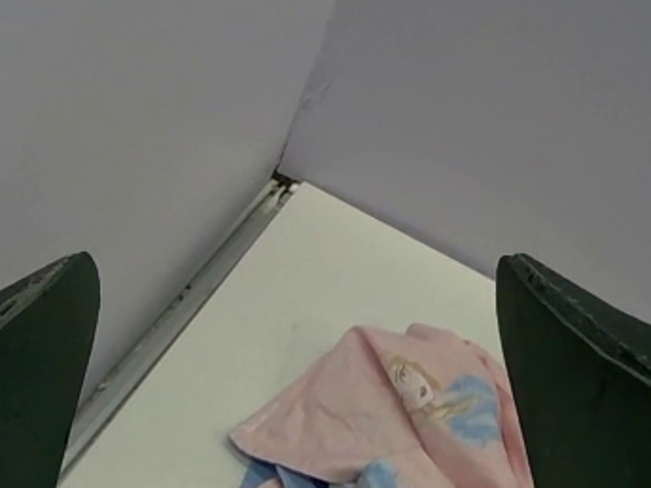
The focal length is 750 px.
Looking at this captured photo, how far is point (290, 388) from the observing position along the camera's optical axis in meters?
0.778

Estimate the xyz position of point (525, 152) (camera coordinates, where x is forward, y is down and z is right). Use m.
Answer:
(0.895, -0.112, 0.242)

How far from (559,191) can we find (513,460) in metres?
0.355

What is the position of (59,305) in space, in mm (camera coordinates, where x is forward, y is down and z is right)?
(127, 10, -45)

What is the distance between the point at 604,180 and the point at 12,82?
0.701 metres

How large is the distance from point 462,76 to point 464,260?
268 mm

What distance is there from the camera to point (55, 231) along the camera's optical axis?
0.508 m

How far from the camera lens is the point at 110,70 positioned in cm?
46.3

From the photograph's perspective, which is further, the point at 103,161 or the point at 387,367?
the point at 387,367

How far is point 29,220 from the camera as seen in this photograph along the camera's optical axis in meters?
0.466

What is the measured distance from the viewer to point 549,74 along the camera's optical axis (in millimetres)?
825

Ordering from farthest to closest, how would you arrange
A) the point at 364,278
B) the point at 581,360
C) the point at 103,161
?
the point at 364,278 → the point at 103,161 → the point at 581,360

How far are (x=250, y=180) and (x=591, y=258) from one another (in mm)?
442

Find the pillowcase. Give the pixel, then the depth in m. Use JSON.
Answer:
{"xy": [385, 473], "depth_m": 0.666}

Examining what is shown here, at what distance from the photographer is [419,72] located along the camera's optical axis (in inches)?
34.90

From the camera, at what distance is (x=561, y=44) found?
0.800 metres

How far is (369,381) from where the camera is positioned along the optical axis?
743 mm
